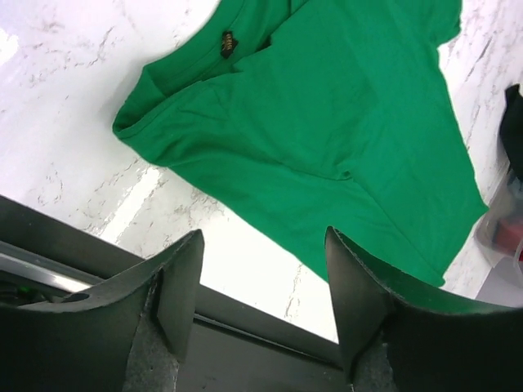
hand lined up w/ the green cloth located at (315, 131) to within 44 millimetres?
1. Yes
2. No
2
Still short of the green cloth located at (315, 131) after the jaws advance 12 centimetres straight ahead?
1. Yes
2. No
1
